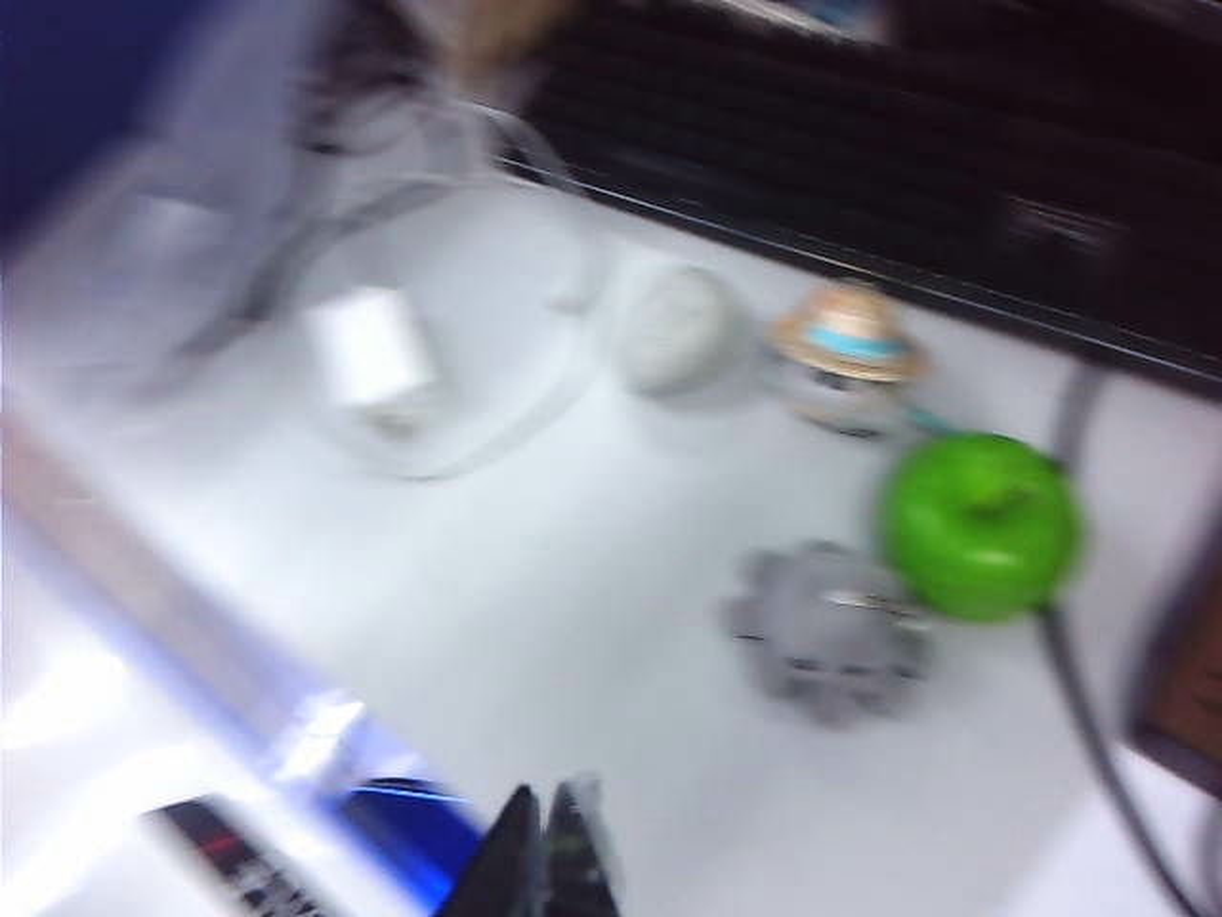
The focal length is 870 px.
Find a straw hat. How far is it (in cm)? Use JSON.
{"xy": [842, 329], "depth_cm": 40.1}
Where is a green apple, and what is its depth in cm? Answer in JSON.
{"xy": [982, 526], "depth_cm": 34.8}
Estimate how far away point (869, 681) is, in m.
0.362
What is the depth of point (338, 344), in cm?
46.8
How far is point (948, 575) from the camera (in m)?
0.352
